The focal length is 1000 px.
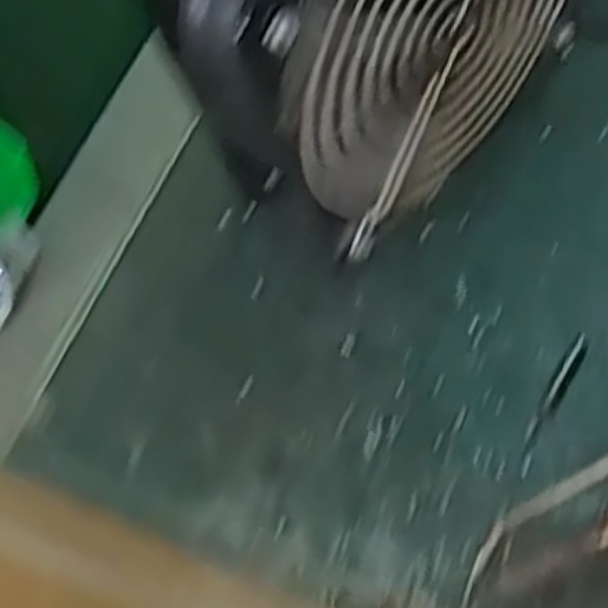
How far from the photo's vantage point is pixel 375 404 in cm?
35.9

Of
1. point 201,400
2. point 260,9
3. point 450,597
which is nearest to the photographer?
point 260,9

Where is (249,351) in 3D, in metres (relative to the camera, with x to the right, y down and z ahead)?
(-0.019, 0.018, 0.375)

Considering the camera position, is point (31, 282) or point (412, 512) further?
point (31, 282)

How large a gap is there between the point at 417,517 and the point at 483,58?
15.9cm

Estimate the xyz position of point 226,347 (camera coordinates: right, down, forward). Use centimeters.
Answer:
(-2.8, 1.6, 37.8)

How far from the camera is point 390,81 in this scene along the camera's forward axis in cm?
31.2

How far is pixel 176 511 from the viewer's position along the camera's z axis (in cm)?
35.5

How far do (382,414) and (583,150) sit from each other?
0.129 m

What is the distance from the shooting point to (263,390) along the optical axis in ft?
1.206

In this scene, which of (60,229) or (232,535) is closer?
(232,535)

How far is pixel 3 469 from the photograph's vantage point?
369 millimetres

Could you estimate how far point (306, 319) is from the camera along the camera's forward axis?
37.3cm

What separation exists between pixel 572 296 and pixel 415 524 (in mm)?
100

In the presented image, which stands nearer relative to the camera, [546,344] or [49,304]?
[546,344]

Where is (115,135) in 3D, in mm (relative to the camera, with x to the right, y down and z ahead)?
(-69, -63, 389)

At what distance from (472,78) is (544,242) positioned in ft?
0.220

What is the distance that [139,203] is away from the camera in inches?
15.46

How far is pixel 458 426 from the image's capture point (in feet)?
1.143

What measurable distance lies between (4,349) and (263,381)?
97 mm

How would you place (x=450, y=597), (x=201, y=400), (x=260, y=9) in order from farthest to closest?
(x=201, y=400) > (x=450, y=597) > (x=260, y=9)

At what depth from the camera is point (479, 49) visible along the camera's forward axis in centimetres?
33.9

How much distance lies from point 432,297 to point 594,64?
11.5 centimetres
